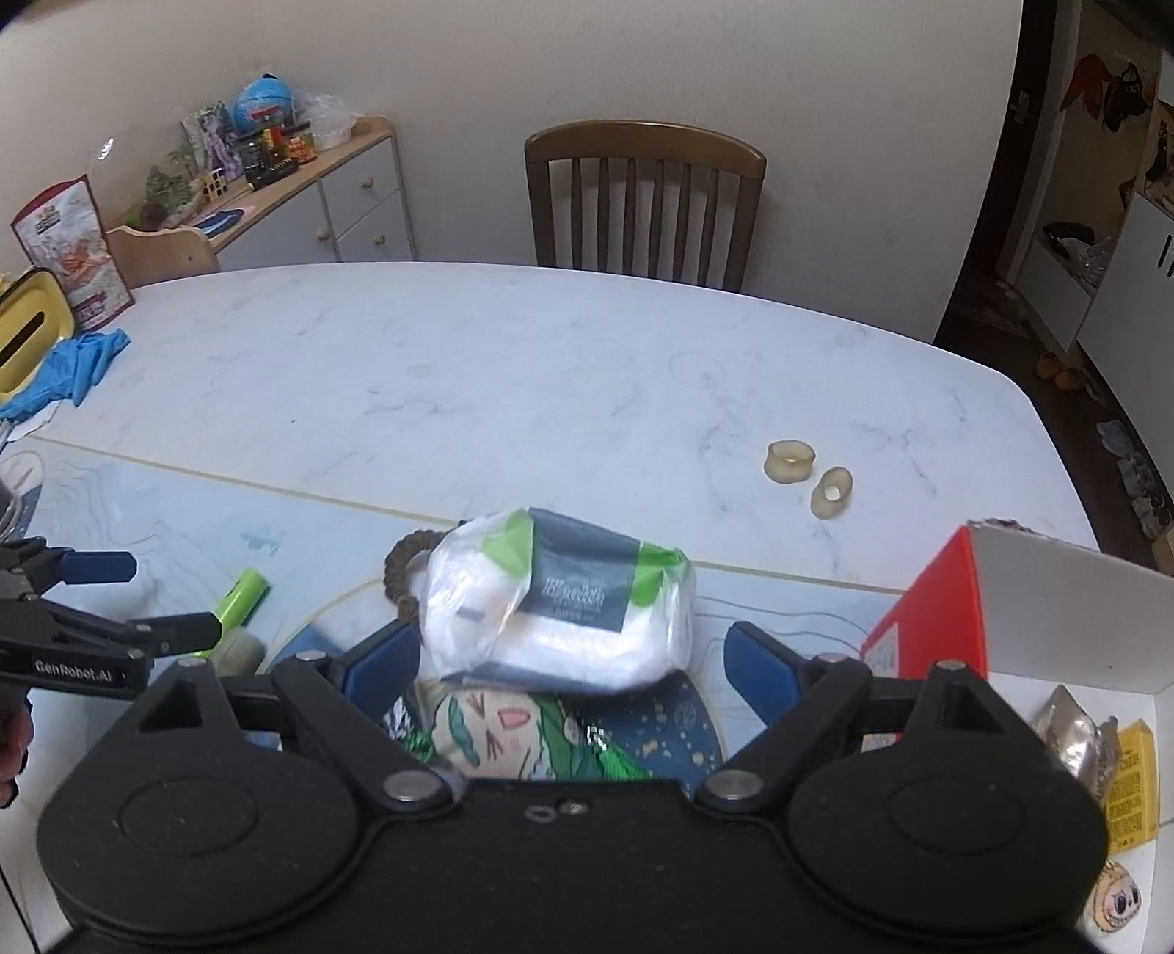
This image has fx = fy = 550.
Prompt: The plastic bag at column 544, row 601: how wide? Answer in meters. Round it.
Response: 0.07 meters.

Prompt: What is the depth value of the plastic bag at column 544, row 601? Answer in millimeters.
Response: 219 millimeters.

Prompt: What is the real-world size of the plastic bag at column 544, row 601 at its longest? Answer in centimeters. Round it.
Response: 11 centimeters.

